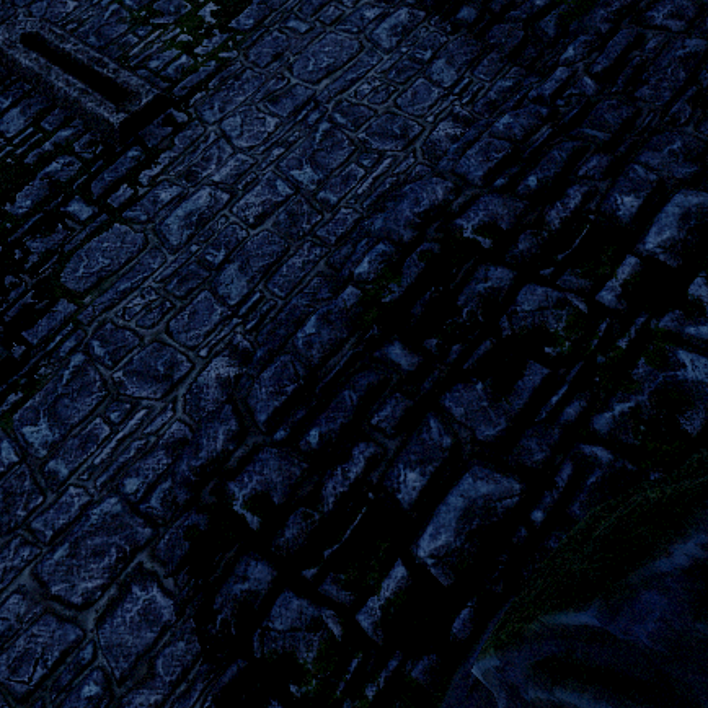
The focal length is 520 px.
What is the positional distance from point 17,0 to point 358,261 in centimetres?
630

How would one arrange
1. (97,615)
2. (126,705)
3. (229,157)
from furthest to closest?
1. (229,157)
2. (97,615)
3. (126,705)

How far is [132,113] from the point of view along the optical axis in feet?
18.9

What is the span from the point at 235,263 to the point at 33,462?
8.05 feet

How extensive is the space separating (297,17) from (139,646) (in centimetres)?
699

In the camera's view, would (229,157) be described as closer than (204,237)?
No

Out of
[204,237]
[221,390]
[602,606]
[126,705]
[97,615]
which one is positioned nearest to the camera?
[602,606]

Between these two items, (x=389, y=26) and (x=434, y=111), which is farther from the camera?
(x=389, y=26)

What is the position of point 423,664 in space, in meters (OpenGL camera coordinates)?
(0.42, -1.92, -3.14)

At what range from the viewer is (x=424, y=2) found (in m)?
6.58

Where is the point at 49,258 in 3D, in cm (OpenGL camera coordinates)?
(-300, 93, -509)

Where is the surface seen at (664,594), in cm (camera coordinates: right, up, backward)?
(98, -77, -165)

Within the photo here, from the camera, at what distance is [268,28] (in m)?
6.56

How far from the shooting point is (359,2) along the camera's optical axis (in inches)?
265

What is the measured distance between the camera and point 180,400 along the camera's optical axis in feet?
14.4

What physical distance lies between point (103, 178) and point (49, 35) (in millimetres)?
2432

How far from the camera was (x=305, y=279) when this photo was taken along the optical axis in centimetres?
490

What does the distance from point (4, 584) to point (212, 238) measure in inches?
134

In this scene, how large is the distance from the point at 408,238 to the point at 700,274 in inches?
88.3

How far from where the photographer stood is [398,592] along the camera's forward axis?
3.34m

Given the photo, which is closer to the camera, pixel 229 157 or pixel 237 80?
pixel 229 157

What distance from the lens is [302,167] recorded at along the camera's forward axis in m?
5.53

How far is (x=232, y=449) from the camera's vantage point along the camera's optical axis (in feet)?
13.2
